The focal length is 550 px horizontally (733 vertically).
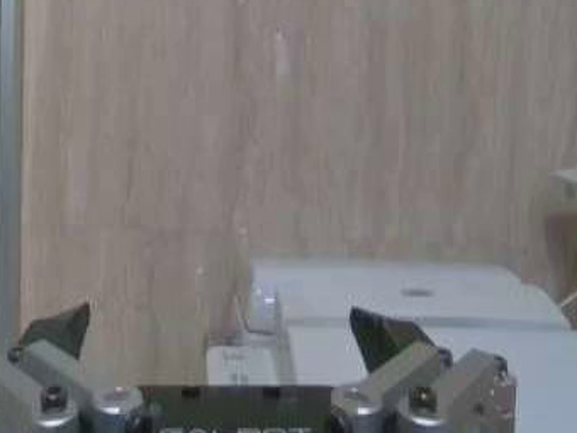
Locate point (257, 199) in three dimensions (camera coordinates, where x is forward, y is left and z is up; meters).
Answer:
(0.917, 0.059, 0.022)

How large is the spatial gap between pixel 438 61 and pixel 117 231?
0.59m

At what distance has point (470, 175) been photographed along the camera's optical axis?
101.6cm

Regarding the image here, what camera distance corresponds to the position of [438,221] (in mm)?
1007

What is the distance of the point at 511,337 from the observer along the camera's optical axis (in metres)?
0.70

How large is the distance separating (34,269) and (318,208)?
1.533ft

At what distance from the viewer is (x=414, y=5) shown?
97.2 centimetres

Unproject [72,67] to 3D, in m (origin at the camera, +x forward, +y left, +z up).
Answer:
(0.813, 0.344, 0.176)

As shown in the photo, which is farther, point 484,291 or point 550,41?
point 550,41

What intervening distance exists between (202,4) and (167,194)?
0.24m

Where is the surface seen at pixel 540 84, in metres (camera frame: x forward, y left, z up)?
(1.031, -0.432, 0.177)

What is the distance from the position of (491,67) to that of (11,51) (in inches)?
31.60

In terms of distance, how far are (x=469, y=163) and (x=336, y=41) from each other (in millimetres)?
284

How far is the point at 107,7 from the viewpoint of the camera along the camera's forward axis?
82.5cm

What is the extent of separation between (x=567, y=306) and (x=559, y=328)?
327 millimetres

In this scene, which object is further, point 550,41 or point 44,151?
point 550,41

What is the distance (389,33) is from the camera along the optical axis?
964mm

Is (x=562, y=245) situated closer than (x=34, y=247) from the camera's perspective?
No

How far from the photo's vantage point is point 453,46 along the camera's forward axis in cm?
99.4

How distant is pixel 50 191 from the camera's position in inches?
31.99

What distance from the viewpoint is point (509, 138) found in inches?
40.40
